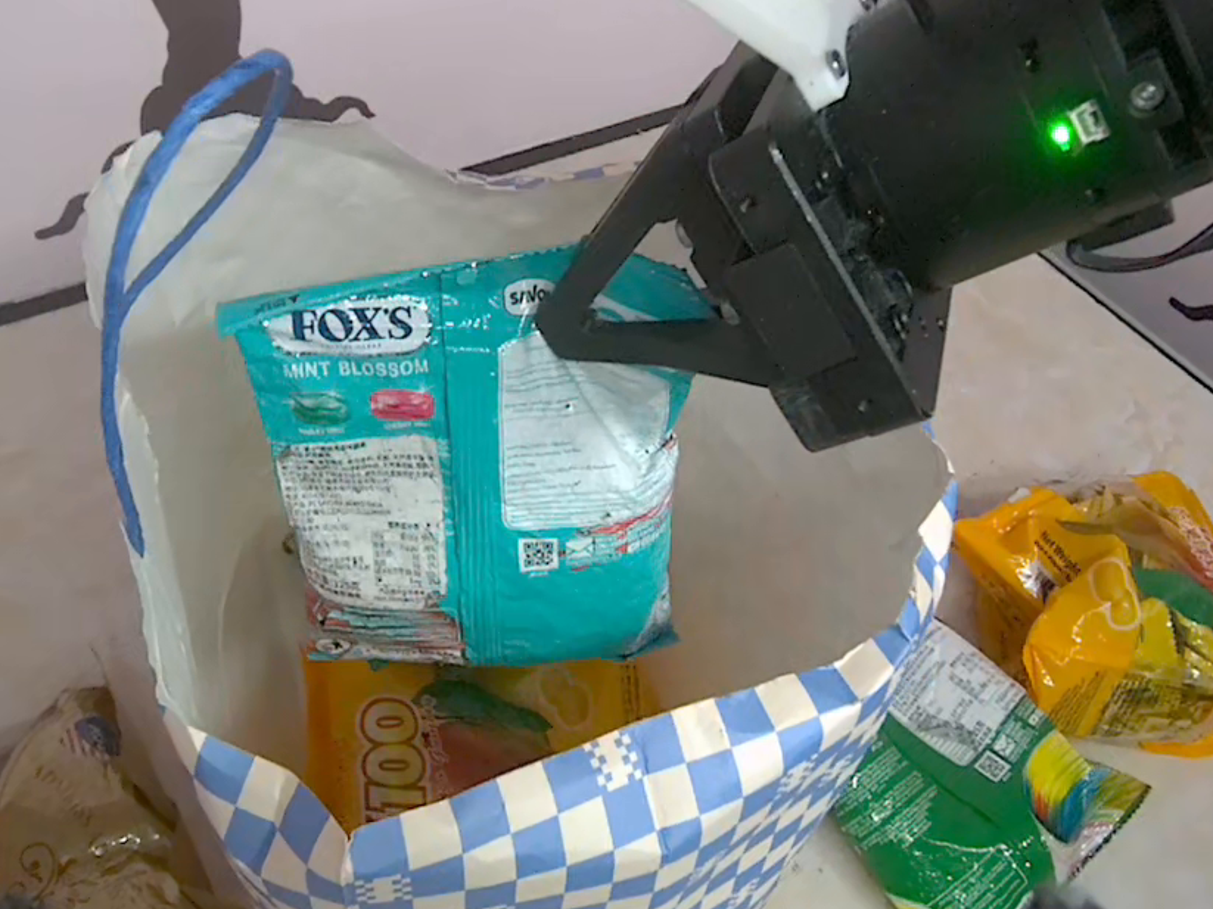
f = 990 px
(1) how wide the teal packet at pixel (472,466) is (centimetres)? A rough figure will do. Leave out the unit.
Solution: 12
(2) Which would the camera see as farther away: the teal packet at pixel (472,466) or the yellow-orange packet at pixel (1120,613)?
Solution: yellow-orange packet
